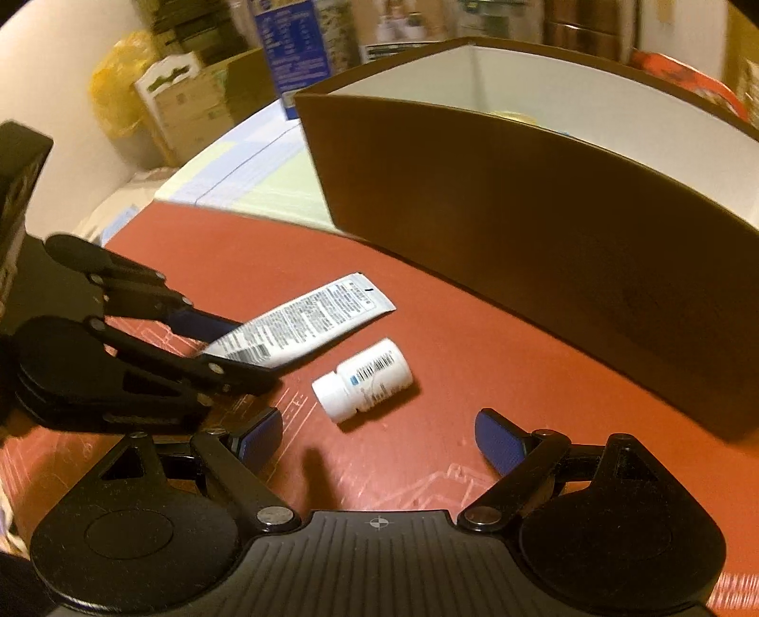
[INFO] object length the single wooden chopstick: No single wooden chopstick in this image
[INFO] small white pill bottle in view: 1
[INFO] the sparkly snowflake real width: No sparkly snowflake in this image
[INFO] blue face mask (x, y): Not visible
